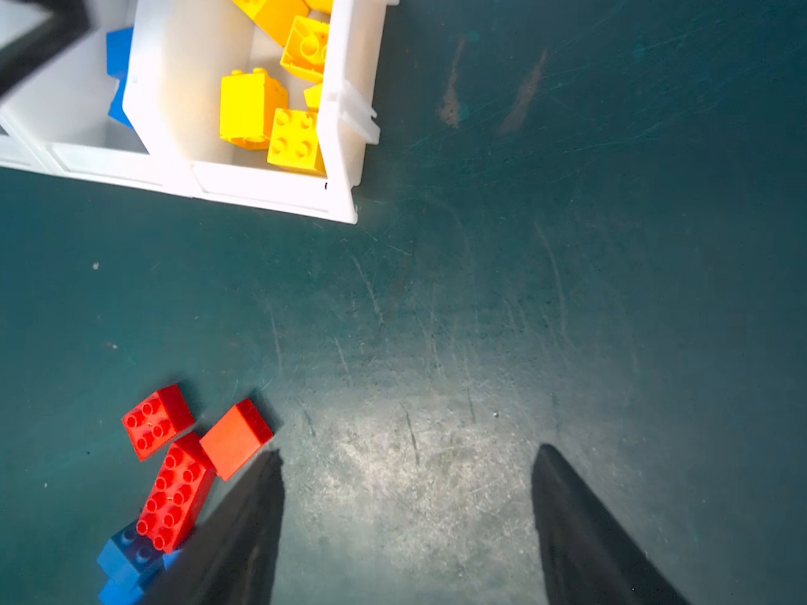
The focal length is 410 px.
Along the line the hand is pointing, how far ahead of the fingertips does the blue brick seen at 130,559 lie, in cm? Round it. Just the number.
10

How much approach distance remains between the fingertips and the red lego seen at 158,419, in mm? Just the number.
148

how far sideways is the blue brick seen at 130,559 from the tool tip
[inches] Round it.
7 to the left

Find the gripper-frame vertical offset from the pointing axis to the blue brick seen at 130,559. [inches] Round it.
8 down

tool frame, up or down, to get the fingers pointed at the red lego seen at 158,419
down

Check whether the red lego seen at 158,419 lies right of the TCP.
No

